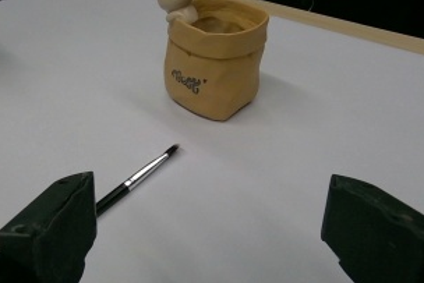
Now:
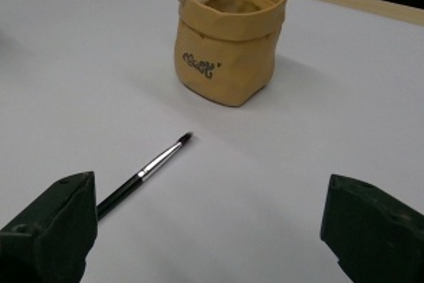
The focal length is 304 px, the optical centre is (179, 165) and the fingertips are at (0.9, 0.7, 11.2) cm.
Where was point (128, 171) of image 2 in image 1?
[116, 180]
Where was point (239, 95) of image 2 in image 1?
[225, 110]
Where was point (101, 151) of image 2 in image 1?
[90, 160]
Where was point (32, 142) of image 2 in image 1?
[24, 151]
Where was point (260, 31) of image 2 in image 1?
[243, 50]
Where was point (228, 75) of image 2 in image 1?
[213, 91]
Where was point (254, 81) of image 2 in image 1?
[239, 97]
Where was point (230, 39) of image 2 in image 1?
[215, 57]
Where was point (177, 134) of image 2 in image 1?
[165, 146]
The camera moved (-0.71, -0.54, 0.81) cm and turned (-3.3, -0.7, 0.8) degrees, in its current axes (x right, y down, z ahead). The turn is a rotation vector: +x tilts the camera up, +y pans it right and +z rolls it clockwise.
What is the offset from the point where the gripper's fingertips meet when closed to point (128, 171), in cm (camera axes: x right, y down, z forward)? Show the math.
In image 1: (116, 180)
Lens distortion: small
Corrected for the turn = (116, 180) rotated by (3.3, 0.7, -0.8) degrees = (120, 163)
Disparity in x = 120 - 128 = -8 px, too small to triangulate
Depth: about 21.5 cm
Right of the camera = (x - centre x) * depth / focal length = (128 - 179) * 21.5 / 304 = -3.6 cm
Down from the camera = (y - centre y) * depth / focal length = (171 - 165) * 21.5 / 304 = 0.4 cm
From the fingertips = (right, down, depth) - fingertips = (-3.6, 0.4, 21.5) - (0.9, 0.7, 11.2) = (-4.5, -0.3, 10.3) cm
Between the fingers? no
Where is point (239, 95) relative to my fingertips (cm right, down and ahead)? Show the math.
In image 1: (225, 110)
Lens distortion: small, but the parallax is too slight for a reliable depth
Depth: about 24.1 cm
Right of the camera = (x - centre x) * depth / focal length = (239 - 179) * 24.1 / 304 = 4.8 cm
Down from the camera = (y - centre y) * depth / focal length = (95 - 165) * 24.1 / 304 = -5.5 cm
From the fingertips = (right, down, depth) - fingertips = (4.8, -5.5, 24.1) - (0.9, 0.7, 11.2) = (3.9, -6.2, 12.9) cm
Between the fingers? no
